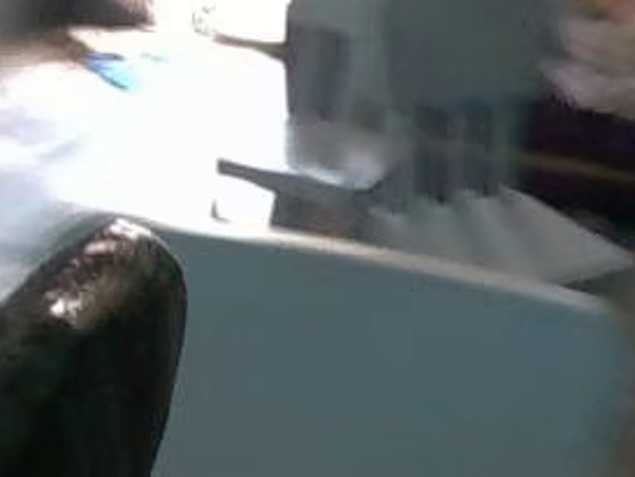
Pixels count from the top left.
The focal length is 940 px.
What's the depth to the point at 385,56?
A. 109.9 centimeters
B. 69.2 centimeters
A.
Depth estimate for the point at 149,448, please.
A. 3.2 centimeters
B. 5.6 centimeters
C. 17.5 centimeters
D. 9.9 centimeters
D.
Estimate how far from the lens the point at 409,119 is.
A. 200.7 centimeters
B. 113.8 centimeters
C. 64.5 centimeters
B.
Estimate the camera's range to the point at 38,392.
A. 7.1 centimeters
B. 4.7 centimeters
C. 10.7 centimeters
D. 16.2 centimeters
A.
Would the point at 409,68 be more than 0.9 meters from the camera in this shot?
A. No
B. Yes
B.
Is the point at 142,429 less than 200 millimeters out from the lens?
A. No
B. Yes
B.
